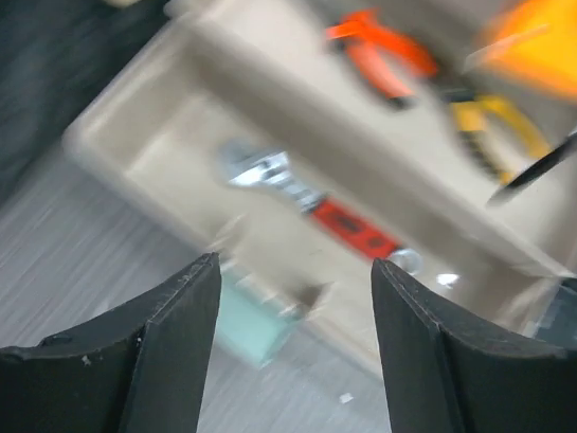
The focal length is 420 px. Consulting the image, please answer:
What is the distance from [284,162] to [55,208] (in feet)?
0.83

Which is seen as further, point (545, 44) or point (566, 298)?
point (566, 298)

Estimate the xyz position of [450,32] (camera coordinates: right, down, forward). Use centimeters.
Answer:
(13.6, -15.4, 34.1)

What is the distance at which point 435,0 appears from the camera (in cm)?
32.6

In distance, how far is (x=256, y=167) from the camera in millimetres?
461

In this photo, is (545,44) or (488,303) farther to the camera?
(488,303)

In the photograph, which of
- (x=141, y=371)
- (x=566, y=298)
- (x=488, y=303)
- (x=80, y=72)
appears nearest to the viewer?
(x=141, y=371)

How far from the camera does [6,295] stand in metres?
0.43

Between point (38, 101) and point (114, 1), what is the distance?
0.11 metres

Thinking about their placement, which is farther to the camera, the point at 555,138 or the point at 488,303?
the point at 488,303

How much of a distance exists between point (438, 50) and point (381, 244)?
201mm

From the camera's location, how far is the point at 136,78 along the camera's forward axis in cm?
39.2

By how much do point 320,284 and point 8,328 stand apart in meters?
0.32

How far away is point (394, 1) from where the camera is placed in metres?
0.35

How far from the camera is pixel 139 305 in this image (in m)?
0.10

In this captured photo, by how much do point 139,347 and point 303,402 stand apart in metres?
0.39

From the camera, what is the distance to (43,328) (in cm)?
42.8

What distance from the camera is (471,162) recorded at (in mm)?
359

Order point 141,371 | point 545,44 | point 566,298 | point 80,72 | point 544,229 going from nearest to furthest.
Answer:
1. point 141,371
2. point 545,44
3. point 544,229
4. point 80,72
5. point 566,298

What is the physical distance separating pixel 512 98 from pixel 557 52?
237mm

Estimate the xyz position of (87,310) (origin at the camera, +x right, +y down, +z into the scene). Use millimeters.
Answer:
(-208, 98, 434)

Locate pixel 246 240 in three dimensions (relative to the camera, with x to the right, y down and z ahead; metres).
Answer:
(-0.046, 0.027, 0.457)

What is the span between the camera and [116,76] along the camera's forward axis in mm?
414
